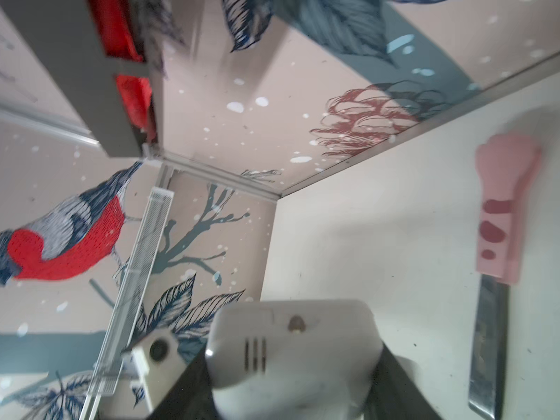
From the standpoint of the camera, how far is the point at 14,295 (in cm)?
59.4

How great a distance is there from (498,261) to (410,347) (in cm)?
14.2

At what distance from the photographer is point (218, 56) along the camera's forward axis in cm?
35.3

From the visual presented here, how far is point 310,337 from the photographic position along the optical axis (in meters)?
0.068

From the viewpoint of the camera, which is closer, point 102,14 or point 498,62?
point 102,14

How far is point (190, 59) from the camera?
0.371 meters

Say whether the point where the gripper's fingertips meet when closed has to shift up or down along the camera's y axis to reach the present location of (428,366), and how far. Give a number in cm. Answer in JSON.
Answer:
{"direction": "down", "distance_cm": 11.2}

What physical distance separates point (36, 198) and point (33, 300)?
23.1 cm

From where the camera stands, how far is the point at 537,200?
0.196 m

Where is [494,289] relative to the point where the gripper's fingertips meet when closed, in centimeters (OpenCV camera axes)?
(18.2, 1.6, 10.0)

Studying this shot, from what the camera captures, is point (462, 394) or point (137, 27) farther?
point (462, 394)

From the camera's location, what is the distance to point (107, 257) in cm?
66.7

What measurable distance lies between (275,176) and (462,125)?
20.33 inches

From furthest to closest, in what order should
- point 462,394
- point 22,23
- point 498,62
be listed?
point 498,62
point 462,394
point 22,23

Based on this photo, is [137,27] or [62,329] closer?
[137,27]

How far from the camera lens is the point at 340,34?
0.905 ft

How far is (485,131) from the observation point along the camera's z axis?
0.250 meters

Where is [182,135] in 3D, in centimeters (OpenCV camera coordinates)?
(-24.6, -17.8, 61.4)

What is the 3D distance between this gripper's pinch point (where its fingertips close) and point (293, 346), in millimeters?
30

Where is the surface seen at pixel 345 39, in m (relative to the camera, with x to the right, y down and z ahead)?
(0.080, -0.195, 0.280)

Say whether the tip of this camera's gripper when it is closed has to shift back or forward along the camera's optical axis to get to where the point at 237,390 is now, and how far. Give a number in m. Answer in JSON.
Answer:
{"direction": "back", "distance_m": 0.024}

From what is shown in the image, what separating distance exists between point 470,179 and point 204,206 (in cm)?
69.4

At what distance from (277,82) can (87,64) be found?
27.2 centimetres

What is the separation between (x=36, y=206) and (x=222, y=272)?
19.19 inches

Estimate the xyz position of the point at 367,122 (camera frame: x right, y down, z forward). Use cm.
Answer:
(15.4, -14.4, 40.2)

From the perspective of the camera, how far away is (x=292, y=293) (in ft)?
1.859

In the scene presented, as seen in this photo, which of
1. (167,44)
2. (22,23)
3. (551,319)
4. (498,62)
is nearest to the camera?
(22,23)
